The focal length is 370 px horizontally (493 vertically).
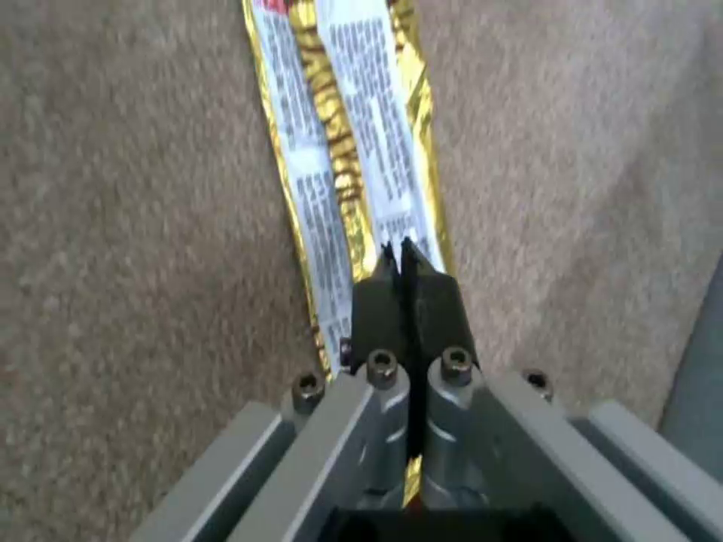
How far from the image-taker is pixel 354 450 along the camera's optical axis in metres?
0.076

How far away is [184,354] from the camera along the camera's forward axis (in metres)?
0.128

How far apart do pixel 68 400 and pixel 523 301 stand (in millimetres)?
203

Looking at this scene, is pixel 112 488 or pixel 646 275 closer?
pixel 112 488

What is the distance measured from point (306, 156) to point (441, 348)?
0.081 metres

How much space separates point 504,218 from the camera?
0.203m

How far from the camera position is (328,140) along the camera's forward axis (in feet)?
0.488

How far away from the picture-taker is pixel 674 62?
0.296m

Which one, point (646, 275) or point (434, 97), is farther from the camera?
point (646, 275)

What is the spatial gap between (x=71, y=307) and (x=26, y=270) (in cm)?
1.3

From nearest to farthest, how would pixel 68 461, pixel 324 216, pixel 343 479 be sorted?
pixel 343 479, pixel 68 461, pixel 324 216

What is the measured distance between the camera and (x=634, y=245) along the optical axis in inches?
10.43

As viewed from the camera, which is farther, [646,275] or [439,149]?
[646,275]

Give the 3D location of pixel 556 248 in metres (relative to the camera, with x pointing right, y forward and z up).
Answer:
(0.117, 0.222, 0.011)

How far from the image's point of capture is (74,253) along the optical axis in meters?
0.113

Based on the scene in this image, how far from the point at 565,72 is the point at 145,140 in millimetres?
235

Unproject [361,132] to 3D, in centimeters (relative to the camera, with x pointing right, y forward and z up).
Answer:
(-0.1, 15.3, 4.4)

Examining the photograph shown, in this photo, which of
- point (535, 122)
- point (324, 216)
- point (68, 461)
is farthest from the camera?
point (535, 122)

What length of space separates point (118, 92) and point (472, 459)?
0.136 metres

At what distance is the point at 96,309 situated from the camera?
11.5cm

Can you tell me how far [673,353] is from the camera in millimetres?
279

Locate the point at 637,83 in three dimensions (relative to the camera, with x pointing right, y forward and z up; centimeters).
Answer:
(20.4, 27.1, 10.5)

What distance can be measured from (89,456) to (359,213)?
10.9 cm
